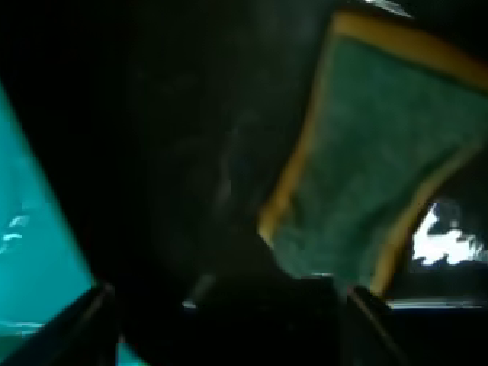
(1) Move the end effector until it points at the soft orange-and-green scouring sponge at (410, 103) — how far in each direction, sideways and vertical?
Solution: right: 54 mm, then up: 22 mm
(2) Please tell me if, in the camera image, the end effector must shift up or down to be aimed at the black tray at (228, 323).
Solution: down
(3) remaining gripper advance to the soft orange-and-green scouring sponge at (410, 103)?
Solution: 59 mm
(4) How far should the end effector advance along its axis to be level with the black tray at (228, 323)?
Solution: 96 mm
